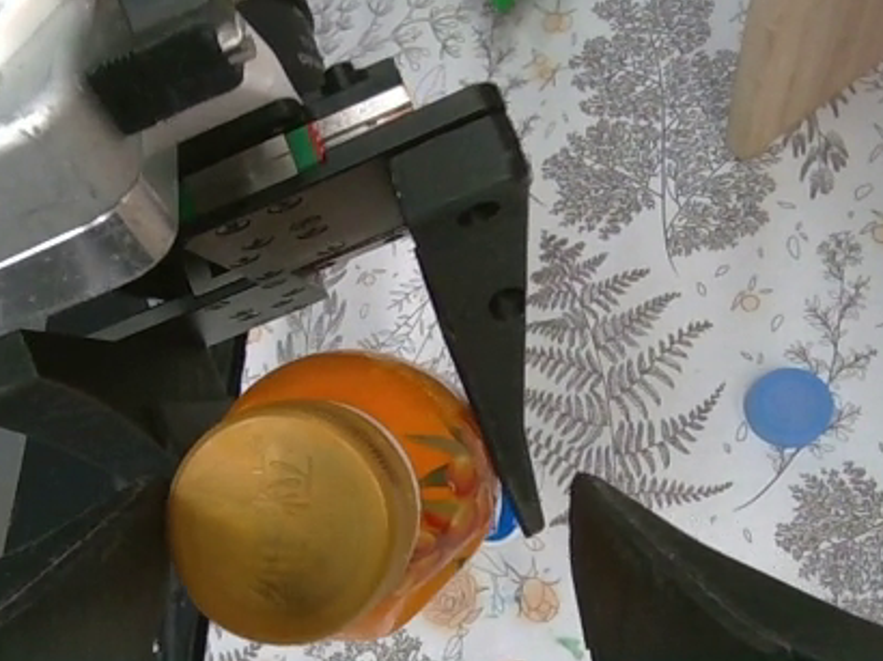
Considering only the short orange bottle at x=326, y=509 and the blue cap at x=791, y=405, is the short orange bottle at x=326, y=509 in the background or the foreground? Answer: The foreground
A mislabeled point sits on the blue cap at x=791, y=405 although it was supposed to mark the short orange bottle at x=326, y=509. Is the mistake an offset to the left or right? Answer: Right
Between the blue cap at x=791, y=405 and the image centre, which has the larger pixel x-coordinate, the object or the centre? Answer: The object
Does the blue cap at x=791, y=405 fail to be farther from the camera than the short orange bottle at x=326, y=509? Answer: No
